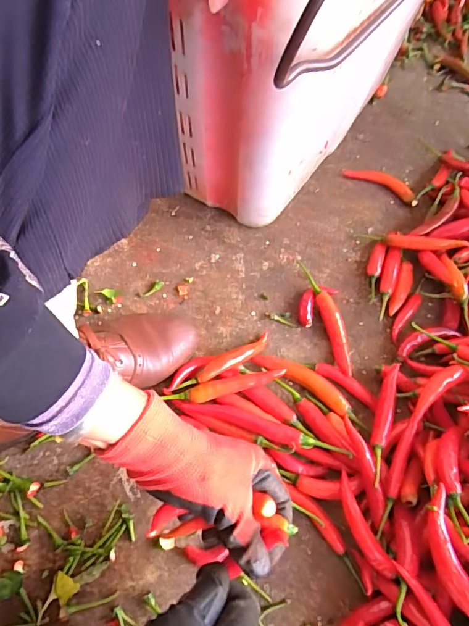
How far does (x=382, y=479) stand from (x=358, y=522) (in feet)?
0.16

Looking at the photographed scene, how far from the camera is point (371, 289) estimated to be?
0.55 metres

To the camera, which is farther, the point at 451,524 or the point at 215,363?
the point at 215,363

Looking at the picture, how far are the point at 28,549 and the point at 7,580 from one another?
0.092ft

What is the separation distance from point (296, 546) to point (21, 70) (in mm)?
442

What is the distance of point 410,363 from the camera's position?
0.50 metres

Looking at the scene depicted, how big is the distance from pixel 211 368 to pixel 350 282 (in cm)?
22.0

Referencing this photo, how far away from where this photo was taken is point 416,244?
1.791 ft

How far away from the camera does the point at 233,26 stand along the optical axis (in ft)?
1.13

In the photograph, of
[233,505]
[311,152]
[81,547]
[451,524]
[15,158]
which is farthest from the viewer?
[311,152]

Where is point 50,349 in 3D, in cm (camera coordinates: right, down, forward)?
(-11.0, 2.2, 25.7)

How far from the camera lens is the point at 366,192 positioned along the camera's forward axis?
61.2 cm

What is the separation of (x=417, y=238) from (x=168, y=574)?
0.47 meters

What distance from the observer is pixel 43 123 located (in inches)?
9.13

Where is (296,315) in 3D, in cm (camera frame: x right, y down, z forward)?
(7.6, 0.3, 52.6)

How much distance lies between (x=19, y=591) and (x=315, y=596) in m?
0.27

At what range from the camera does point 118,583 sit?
401 mm

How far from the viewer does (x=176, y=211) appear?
0.58m

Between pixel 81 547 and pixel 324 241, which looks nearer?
pixel 81 547

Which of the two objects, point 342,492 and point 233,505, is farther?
point 342,492

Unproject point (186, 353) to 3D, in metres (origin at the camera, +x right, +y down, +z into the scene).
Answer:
(-0.053, 0.045, 0.474)

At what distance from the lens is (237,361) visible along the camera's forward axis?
0.47 m

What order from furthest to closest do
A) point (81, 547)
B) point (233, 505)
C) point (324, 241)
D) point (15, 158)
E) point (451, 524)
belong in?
point (324, 241)
point (81, 547)
point (451, 524)
point (233, 505)
point (15, 158)
